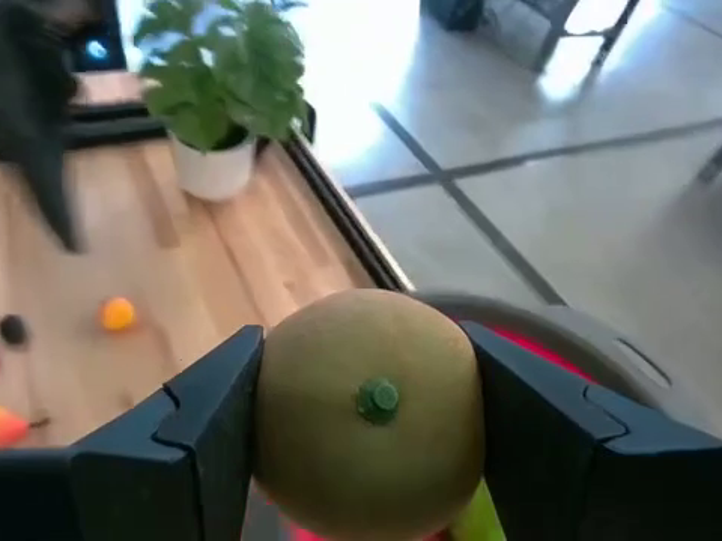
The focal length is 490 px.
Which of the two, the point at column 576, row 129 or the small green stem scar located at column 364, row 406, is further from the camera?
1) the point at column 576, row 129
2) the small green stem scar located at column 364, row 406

1

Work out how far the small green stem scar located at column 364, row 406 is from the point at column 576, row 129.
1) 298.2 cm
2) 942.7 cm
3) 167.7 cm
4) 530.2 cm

1

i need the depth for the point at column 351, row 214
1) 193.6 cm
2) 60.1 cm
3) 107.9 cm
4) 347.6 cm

2

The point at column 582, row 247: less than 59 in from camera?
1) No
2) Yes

1

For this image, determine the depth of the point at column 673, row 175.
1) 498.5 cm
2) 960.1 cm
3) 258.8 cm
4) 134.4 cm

3

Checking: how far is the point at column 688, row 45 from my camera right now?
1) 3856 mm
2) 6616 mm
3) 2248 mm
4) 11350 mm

1

